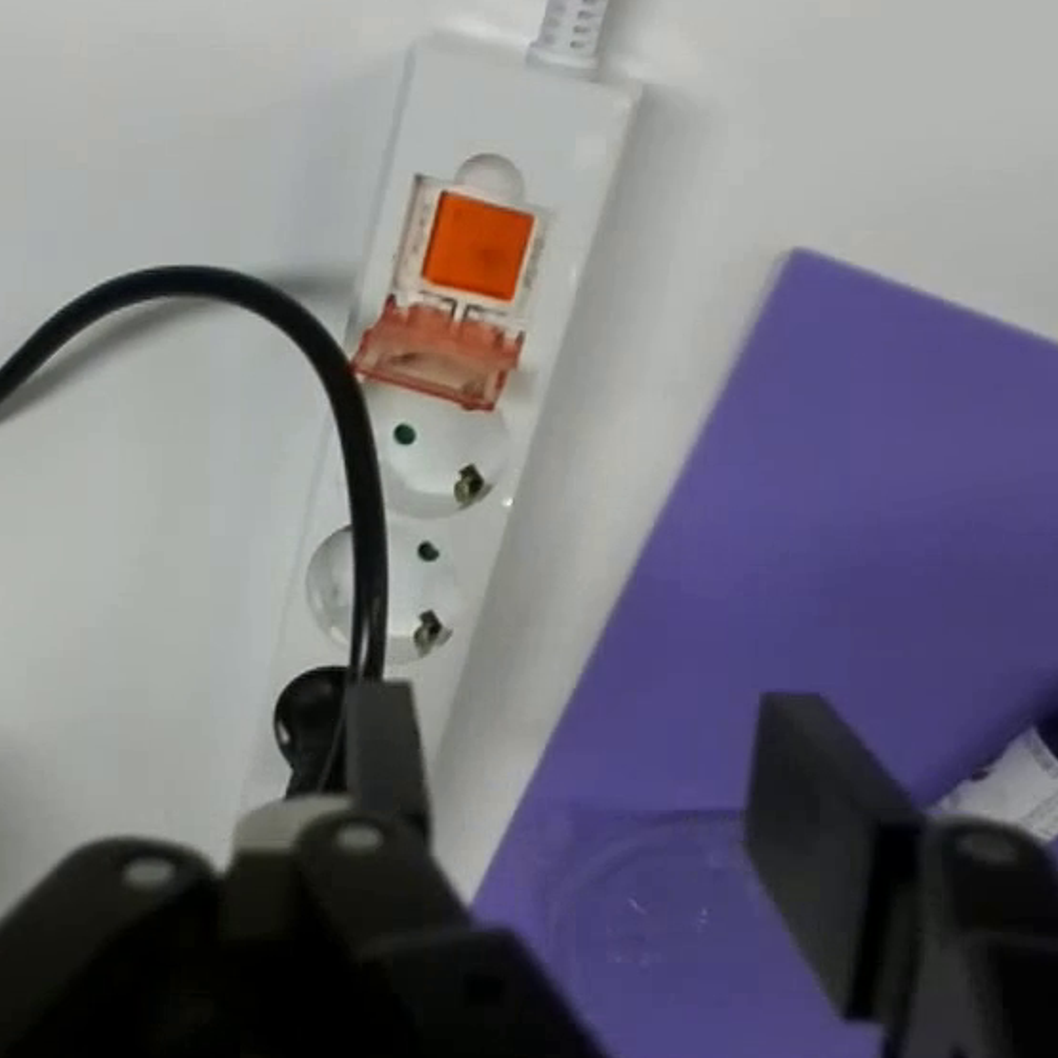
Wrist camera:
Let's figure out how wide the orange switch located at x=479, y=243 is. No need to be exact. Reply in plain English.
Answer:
I'd estimate 1 in.
